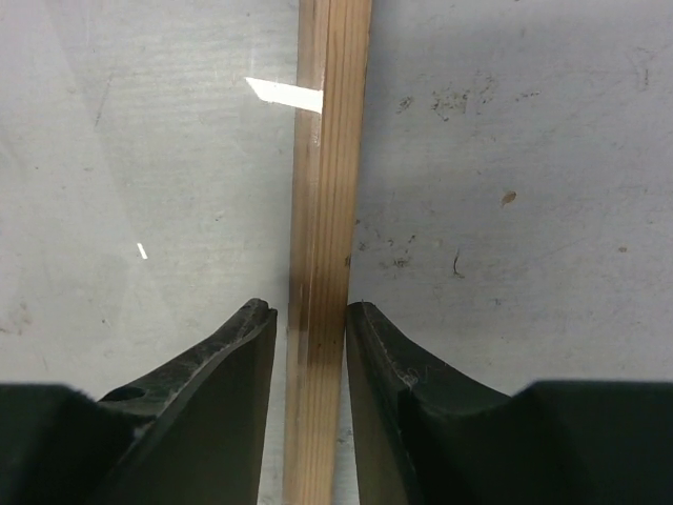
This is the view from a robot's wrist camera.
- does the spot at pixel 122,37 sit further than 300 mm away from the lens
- no
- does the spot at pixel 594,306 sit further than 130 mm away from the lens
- yes
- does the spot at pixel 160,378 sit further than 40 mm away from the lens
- yes
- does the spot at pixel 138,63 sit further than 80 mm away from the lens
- yes
